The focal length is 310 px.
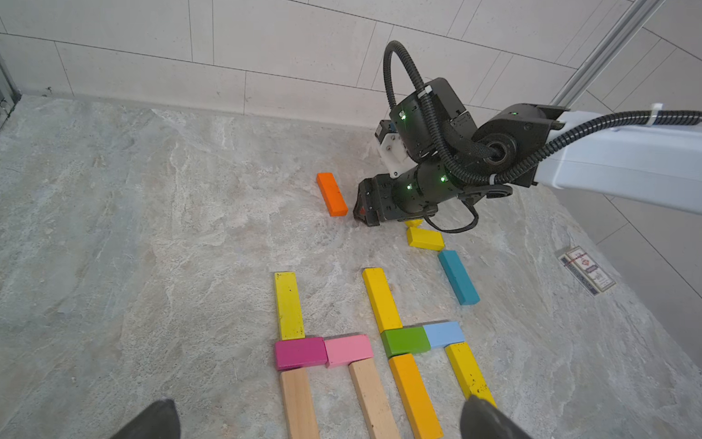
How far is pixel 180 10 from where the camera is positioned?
473 millimetres

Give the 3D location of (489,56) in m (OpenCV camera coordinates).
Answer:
(0.287, -0.320, 0.697)

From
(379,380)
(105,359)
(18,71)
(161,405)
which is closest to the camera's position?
(161,405)

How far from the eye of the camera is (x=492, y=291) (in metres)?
0.515

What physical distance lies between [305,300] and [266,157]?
0.872 ft

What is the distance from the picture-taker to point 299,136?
0.613 metres

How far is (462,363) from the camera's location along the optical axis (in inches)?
15.91

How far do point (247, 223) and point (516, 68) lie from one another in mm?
680

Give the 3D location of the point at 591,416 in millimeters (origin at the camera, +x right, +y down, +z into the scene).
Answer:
(323, 251, 435)

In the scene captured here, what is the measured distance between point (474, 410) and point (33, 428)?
365 millimetres

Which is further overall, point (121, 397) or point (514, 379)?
point (514, 379)

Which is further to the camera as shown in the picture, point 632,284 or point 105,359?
point 632,284

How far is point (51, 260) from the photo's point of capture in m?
0.317

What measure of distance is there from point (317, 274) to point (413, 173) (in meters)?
0.187

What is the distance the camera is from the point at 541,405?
1.374 feet

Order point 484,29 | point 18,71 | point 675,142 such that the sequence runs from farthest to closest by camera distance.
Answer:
1. point 484,29
2. point 18,71
3. point 675,142

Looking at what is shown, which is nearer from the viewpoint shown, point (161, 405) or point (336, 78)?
point (161, 405)

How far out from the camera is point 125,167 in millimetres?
429

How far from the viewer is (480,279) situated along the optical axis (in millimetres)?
524

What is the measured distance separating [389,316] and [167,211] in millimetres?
337

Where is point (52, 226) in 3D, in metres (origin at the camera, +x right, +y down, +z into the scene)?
(-0.367, 0.007, 0.340)

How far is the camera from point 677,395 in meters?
0.513

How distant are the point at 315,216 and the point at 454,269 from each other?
0.238m
